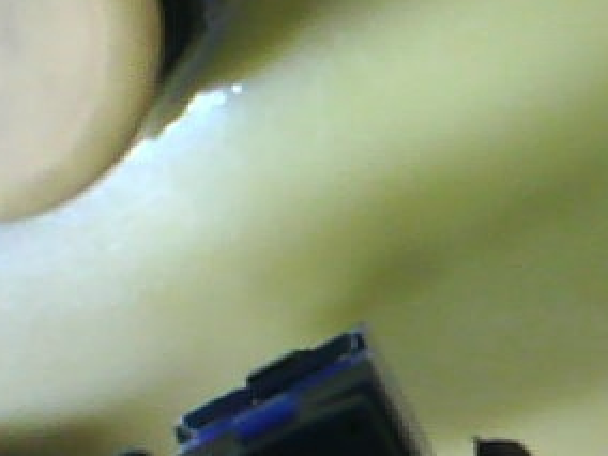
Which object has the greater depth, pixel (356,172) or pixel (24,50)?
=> pixel (356,172)
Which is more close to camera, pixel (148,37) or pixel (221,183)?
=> pixel (148,37)
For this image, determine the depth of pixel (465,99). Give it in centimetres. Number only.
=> 18.0
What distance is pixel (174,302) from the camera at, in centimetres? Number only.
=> 19.1
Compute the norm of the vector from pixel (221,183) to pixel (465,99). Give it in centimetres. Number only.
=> 4.5
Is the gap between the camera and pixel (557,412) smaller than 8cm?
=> no
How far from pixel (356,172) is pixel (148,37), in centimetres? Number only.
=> 8.1
